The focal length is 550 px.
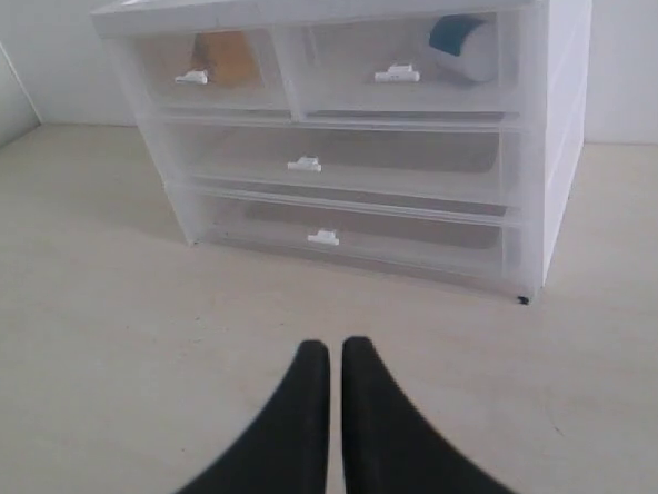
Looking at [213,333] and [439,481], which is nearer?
[439,481]

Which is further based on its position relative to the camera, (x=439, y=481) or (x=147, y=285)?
(x=147, y=285)

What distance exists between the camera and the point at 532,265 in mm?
399

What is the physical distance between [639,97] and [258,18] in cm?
38.5

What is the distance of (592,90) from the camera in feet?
1.785

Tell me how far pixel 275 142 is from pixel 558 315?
0.254m

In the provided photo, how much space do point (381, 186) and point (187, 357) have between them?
0.206 meters

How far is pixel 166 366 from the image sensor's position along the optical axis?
17.29 inches

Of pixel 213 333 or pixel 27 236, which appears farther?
pixel 27 236

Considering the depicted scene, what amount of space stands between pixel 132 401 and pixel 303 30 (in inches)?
11.62

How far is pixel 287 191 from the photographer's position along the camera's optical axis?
0.475 m

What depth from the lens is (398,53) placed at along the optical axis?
0.351m

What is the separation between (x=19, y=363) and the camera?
1.579 feet

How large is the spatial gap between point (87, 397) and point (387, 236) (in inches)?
10.46

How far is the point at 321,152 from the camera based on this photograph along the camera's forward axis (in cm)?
43.1

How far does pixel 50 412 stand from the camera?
0.425 m

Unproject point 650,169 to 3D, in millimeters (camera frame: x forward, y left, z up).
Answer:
(520, -306, 74)

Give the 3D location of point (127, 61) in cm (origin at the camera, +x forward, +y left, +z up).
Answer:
(45.4, 16.6, 15.3)

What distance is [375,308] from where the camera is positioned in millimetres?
443

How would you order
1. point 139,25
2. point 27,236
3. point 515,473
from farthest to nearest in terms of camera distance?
point 27,236
point 139,25
point 515,473

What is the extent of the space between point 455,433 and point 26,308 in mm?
432

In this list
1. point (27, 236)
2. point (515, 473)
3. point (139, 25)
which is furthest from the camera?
point (27, 236)

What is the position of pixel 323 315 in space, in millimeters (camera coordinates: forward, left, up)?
(450, 4, -56)
